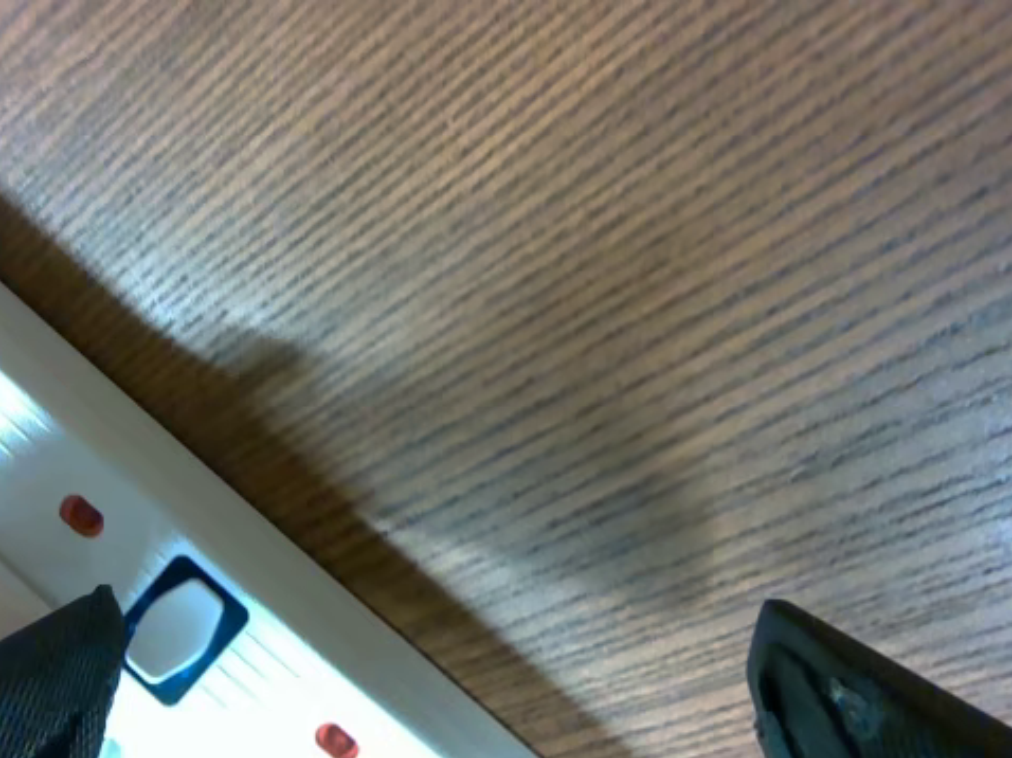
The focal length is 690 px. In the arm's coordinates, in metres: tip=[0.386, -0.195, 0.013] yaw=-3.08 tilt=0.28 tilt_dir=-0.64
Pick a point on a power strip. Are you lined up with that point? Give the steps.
Power strip: at (318, 691)
Where the gripper would land: (464, 553)
Offset right in the image ≈ -0.020 m
Offset up in the image ≈ -0.017 m
Image right, in the arm's axes = (cos(yaw), sin(yaw)) = (cos(-3.08), sin(-3.08)) = (-0.998, -0.062)
Image up, in the arm's axes = (-sin(yaw), cos(yaw)) = (0.062, -0.998)
Move = offset right × image right + offset up × image up = -0.020 × (-0.998, -0.062) + (-0.017) × (0.062, -0.998) = (0.019, 0.018) m
Target = tip + move = (0.386, -0.195) + (0.019, 0.018) = (0.405, -0.177) m
Length of the move = √(0.019² + 0.018²) = 0.026 m
Lined up (within 0.02 m)? 0.026 ≥ 0.02, so no
